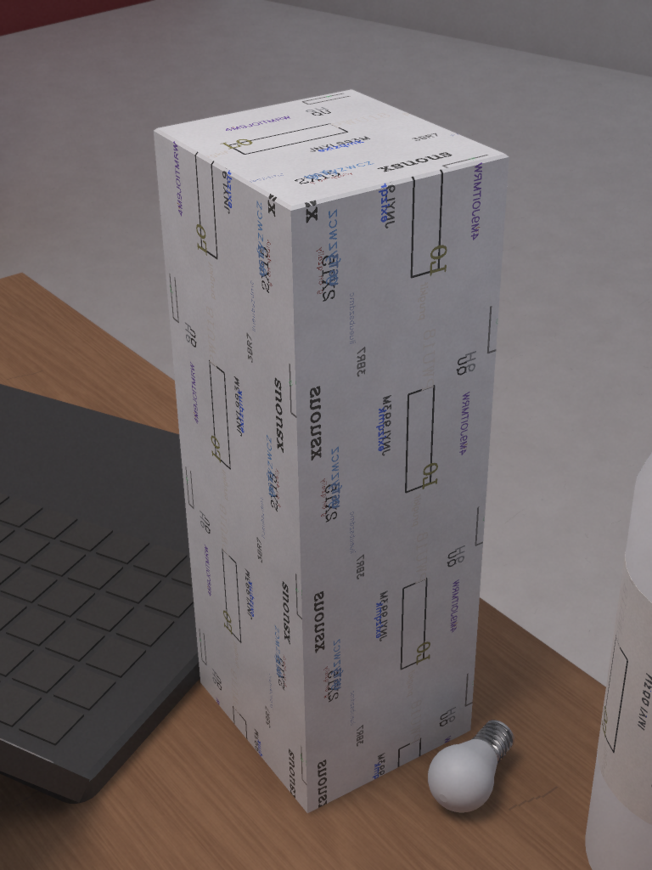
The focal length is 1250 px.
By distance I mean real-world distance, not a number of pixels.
Question: Please estimate how far the point at (190, 600) lies from the point at (277, 18).
Answer: The point at (277, 18) lies at a distance from the point at (190, 600) of about 158 in.

Question: For the bulb at pixel (469, 768) and the box at pixel (334, 422), whose distance to the camera is larger?
Answer: Of the bulb at pixel (469, 768) and the box at pixel (334, 422), the one farther from the camera is the bulb.

Question: Compare the depth of the point at (284, 98) and the point at (358, 543). Which is farther?
Answer: Between the point at (284, 98) and the point at (358, 543), the object deeper in the scene is the point at (284, 98).

Question: How far is the bulb at pixel (469, 768) away from the box at pixel (334, 422)?
Answer: A straight line from the bulb at pixel (469, 768) to the box at pixel (334, 422) would be 5 in long.

Question: Say how far the point at (624, 304) is from the point at (358, 543).
Answer: The straight-line distance between the point at (624, 304) and the point at (358, 543) is 80 in.

Question: Any idea how far the point at (322, 609) is from the point at (201, 410)?
Answer: The 3D distance between the point at (322, 609) and the point at (201, 410) comes to 3 in.

Question: 9 in: is the point at (322, 609) farther than that from the camera? True or false?
Answer: true

Question: For this image, determine the depth of the point at (624, 304).
Answer: The distance between the lens and the point at (624, 304) is 91 in.

